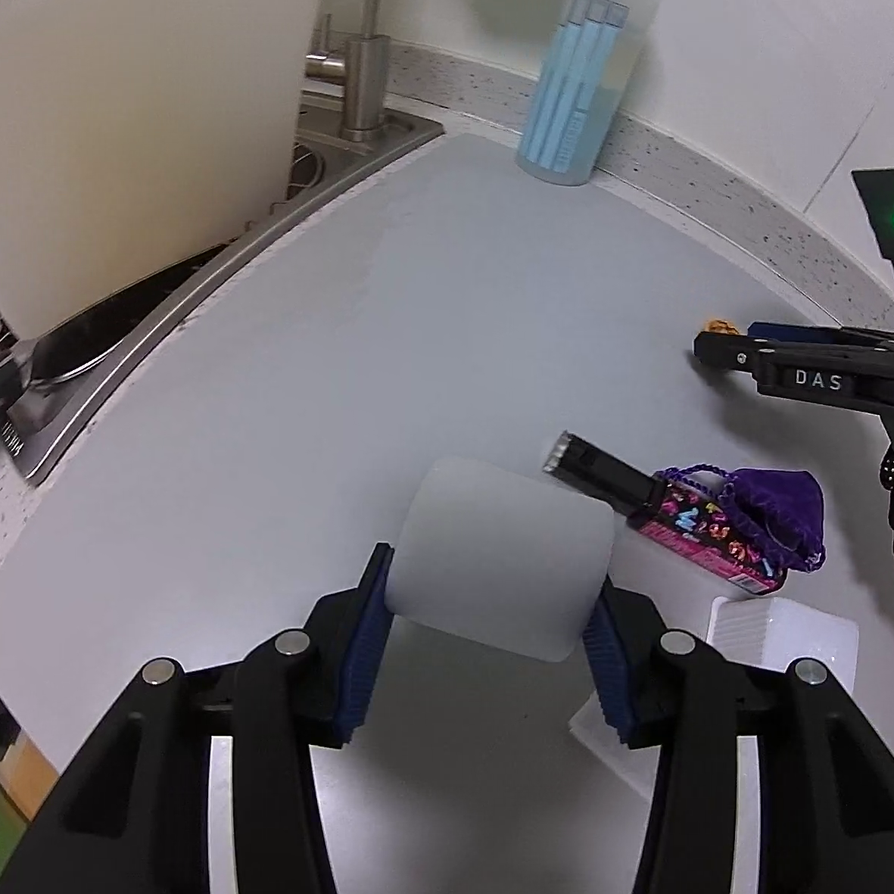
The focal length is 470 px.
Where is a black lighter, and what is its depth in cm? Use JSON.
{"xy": [599, 473], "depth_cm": 18.7}
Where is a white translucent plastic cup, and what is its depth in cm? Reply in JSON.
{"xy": [500, 556], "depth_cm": 9.8}
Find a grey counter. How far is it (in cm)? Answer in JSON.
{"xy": [345, 344], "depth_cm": 21.5}
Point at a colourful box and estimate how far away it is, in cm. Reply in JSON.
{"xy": [708, 541], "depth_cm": 17.9}
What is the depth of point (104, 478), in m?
0.158
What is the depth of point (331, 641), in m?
0.075
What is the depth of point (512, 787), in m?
0.137
